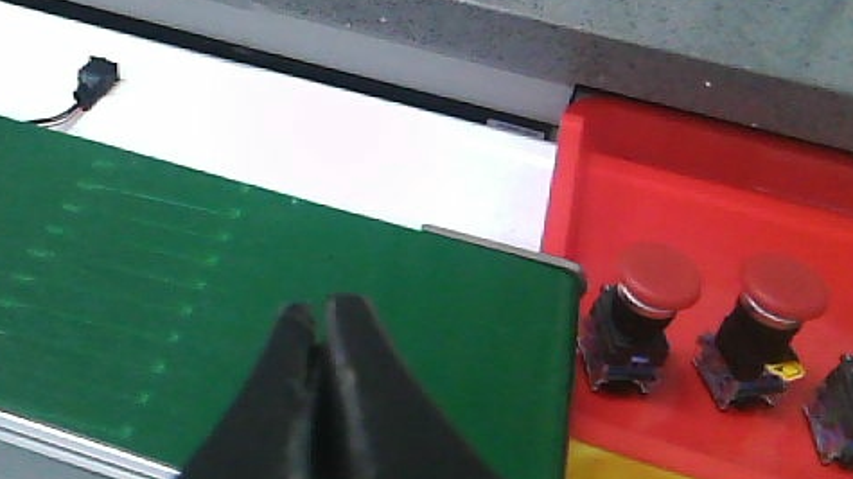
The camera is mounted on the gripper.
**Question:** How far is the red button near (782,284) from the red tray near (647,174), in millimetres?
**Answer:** Roughly 170 millimetres.

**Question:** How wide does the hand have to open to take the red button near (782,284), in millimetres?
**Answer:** Probably around 36 millimetres.

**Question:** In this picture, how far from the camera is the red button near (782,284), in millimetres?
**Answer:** Approximately 403 millimetres.

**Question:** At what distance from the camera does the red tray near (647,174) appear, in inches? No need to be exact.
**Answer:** 22 inches.

